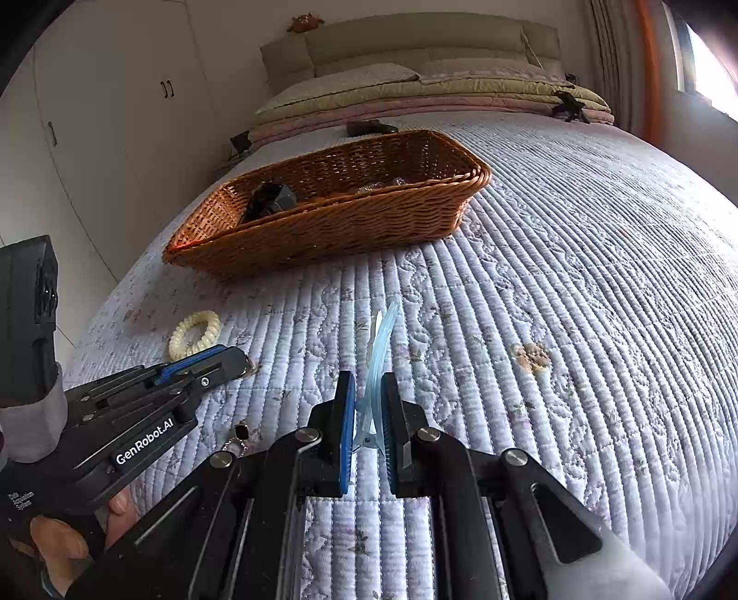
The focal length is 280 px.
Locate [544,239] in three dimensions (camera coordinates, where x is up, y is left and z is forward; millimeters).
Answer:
(59, -156, 210)

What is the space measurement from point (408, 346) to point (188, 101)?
6.621 ft

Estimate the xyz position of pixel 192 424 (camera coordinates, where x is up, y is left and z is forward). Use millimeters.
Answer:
(-51, 77, 100)

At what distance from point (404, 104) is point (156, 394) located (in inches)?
46.67

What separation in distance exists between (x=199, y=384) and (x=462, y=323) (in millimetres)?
154

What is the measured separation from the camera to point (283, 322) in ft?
0.656

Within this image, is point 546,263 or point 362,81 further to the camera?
point 362,81

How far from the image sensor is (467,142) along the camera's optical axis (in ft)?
1.546

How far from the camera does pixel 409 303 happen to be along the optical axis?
7.39 inches

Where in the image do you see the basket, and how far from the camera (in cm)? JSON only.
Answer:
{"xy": [346, 226], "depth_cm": 20.5}

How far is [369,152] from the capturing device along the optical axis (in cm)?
30.7

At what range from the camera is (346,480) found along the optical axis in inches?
2.71

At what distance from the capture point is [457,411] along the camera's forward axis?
13.0 cm

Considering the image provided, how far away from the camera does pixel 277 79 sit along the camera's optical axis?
1.232m

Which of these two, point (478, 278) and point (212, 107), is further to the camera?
point (212, 107)

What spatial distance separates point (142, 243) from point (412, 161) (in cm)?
131.5

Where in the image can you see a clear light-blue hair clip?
(380,341)

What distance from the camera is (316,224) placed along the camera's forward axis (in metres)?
0.189

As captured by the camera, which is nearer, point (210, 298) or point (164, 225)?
point (210, 298)
